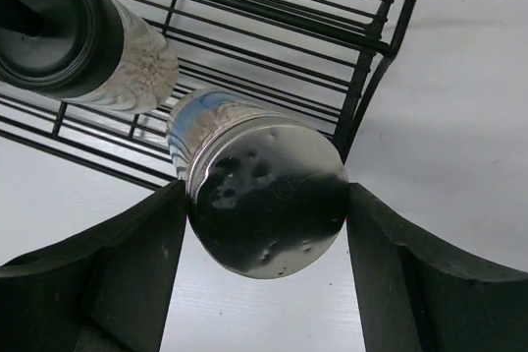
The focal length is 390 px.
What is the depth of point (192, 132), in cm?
17.5
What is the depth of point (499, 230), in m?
0.401
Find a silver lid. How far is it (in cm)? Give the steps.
Location: (268, 185)
Edges: (204, 244), (335, 149)
Size in the image = √((335 - 204)² + (244 - 149)²) = 162 px
Actual size ≈ 5.7 cm
Distance from the camera = focal length · actual size / size in the image = 390 · 5.7 / 162 = 13.7 cm
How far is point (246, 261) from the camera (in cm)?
13.7
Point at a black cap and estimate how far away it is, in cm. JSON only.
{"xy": [66, 62], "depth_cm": 17.7}
